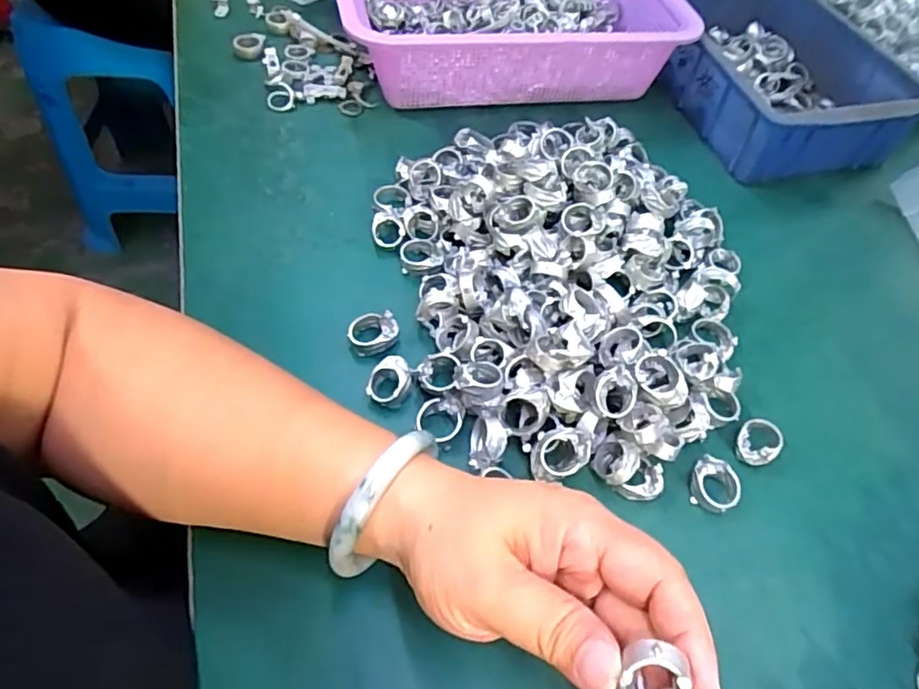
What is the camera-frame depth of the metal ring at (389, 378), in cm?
34.1
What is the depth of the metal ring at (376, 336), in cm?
36.4
